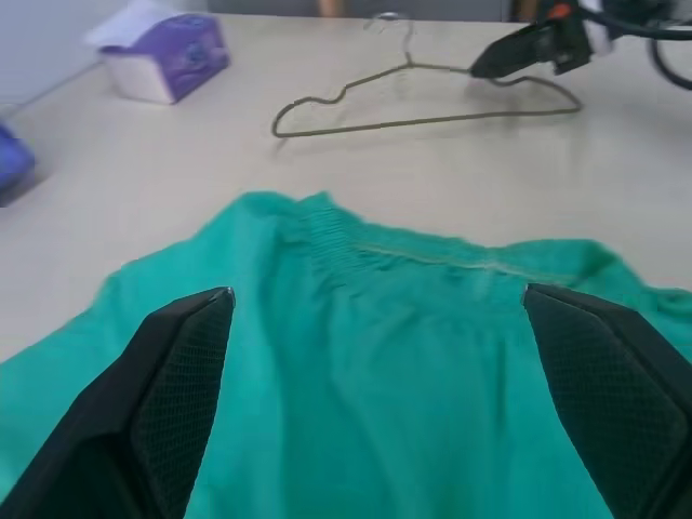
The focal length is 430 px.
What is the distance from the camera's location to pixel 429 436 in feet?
0.610

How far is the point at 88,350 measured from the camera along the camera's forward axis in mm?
258

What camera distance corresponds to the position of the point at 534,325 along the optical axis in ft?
0.326

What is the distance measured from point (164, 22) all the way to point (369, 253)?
0.425m

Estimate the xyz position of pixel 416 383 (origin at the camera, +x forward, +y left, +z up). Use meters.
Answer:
(0.202, -0.034, -0.058)

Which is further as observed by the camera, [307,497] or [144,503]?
[307,497]

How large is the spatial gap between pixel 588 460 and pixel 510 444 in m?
0.118

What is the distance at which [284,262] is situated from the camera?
266 millimetres

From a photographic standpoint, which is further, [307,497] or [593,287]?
[593,287]

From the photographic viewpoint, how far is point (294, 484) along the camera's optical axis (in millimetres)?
177

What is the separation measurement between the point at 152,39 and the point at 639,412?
0.570m

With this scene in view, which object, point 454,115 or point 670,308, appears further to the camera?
point 454,115

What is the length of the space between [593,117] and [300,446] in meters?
0.367

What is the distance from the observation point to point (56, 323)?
0.286 meters

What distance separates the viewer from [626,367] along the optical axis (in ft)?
0.222

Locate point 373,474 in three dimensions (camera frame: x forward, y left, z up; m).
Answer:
(0.178, -0.012, -0.089)

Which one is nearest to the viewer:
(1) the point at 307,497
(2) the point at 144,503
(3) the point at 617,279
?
(2) the point at 144,503

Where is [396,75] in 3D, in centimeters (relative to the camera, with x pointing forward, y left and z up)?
(47.5, -5.7, 20.8)

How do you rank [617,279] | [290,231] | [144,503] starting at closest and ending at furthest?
[144,503] < [617,279] < [290,231]

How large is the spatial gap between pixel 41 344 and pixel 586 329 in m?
0.304

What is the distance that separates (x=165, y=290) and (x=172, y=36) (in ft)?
1.226

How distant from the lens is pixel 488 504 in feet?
0.555

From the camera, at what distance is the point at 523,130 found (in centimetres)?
37.4
